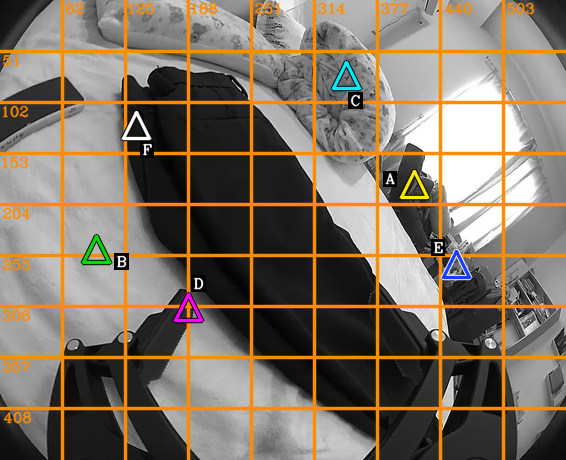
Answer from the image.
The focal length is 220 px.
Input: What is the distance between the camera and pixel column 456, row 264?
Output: 66.2 in
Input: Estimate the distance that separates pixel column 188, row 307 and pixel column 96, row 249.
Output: 2.6 in
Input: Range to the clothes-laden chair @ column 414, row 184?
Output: 54.9 in
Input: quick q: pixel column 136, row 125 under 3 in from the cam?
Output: no
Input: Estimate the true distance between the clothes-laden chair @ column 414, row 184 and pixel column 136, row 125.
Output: 66.9 in
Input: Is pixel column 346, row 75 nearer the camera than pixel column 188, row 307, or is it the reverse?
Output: pixel column 188, row 307
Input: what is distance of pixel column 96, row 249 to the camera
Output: 3.6 in
